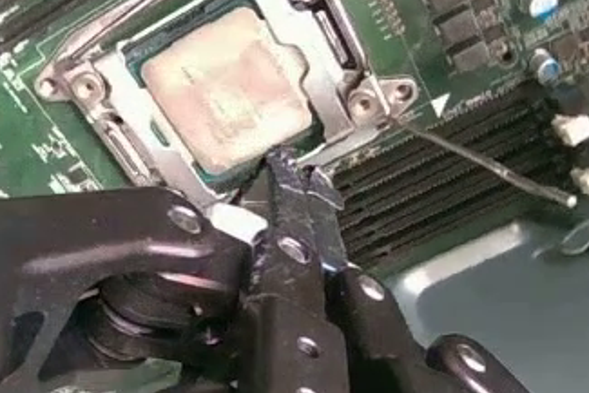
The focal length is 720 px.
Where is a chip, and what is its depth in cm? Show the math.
Pixel: (225, 82)
Edges: (174, 130), (295, 49)
Size in the image = √((295 − 174)² + (130 − 49)²) = 146 px
True size ≈ 4.3 cm
Depth = focal length × true size / size in the image = 720 × 4.3 / 146 = 21.2 cm
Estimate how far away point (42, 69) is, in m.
0.22
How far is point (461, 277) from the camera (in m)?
0.25
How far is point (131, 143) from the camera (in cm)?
22.6
